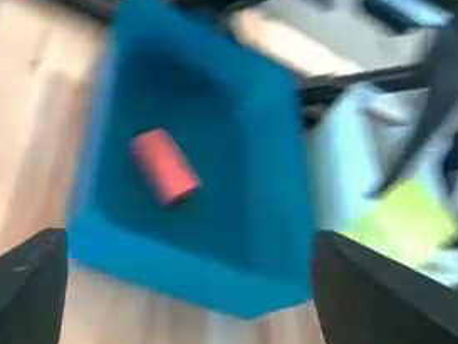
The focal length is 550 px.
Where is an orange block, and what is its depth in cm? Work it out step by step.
Position in the image: (163, 160)
Edges: (145, 133), (184, 198)
Span in the image = √((184 − 145)² + (198 − 133)²) = 76 px
Actual span ≈ 6.3 cm
Distance from the camera = focal length × actual span / span in the image = 550 × 6.3 / 76 = 45.6 cm
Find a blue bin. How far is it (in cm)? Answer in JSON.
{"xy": [173, 259], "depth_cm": 34.6}
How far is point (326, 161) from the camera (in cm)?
55.3
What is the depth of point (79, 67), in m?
0.489
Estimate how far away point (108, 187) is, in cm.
42.5
